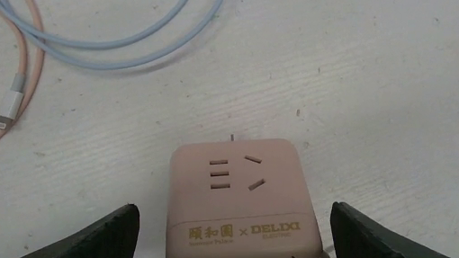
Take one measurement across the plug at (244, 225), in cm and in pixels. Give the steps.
Actual span ≈ 5.3 cm
Edges: (167, 233), (315, 219)
Span in the image = √((315 − 167)² + (233 − 219)²) = 149 px
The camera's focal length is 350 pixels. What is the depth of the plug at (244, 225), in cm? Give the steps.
Depth = focal length × actual span / span in the image = 350 × 5.3 / 149 = 12.4 cm
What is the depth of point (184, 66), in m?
0.191
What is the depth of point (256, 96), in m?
0.195
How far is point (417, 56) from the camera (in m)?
0.205
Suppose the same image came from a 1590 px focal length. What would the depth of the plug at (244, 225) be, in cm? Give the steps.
Depth = focal length × actual span / span in the image = 1590 × 5.3 / 149 = 56.6 cm
